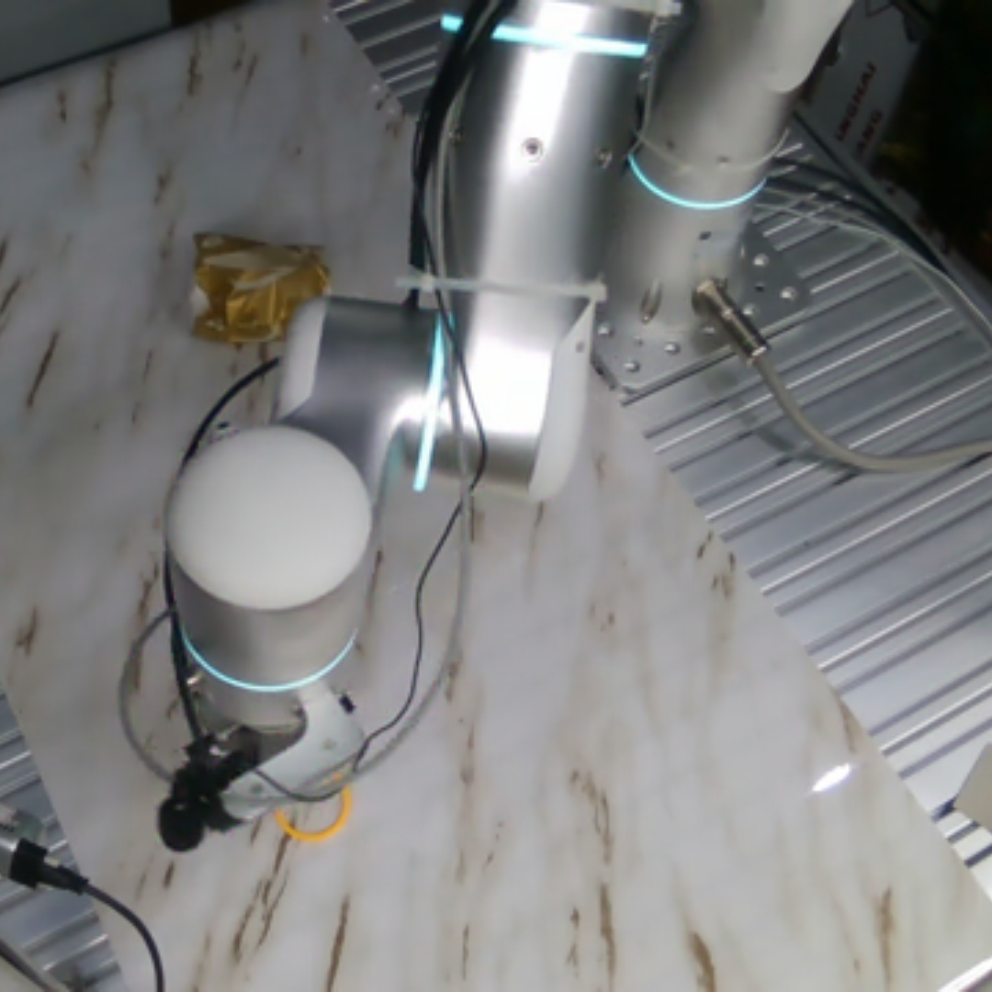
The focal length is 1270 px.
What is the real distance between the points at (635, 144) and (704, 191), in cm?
7.2
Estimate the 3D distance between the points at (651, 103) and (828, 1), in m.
0.17
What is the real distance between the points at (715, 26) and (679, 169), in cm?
14.1
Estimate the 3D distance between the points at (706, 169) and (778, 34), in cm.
15.6
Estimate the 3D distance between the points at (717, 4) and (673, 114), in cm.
11.3
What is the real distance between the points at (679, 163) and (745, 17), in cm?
16.1
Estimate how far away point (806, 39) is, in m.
0.93
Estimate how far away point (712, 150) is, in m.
1.03
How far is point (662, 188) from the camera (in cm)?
108.4
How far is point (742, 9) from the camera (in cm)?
90.3
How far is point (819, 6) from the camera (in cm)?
90.0
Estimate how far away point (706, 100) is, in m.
0.99
